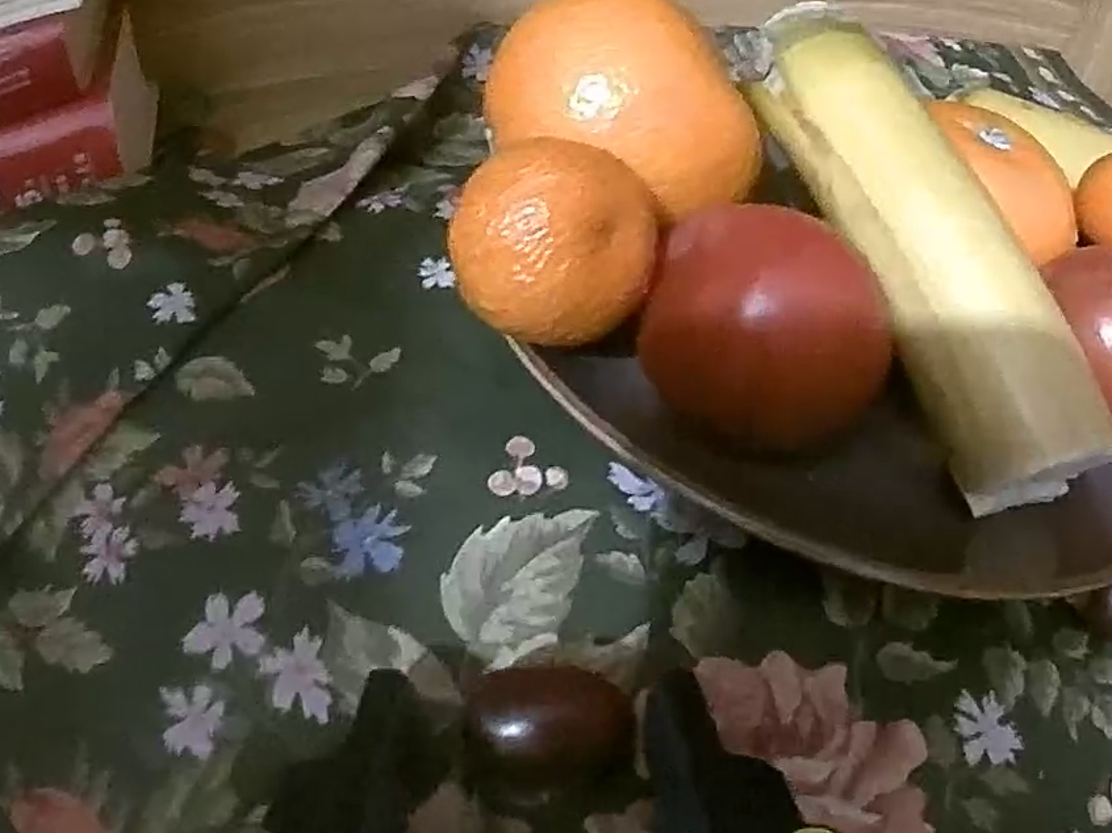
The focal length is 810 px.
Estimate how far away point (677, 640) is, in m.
0.138
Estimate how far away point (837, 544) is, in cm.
12.6
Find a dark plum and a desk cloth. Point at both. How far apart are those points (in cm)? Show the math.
Dark plum: at (546, 720), depth ≈ 11.4 cm
Desk cloth: at (37, 484), depth ≈ 14.7 cm
Difference across the image ≈ 11.1 cm
Depth difference = 14.7 − 11.4 = 3.3 cm
Total distance = √(difference across the image² + depth difference²) = √(11.1² + 3.3²) = 11.6 cm
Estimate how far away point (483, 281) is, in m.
0.133
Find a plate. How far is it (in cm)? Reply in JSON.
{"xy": [865, 517], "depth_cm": 13.8}
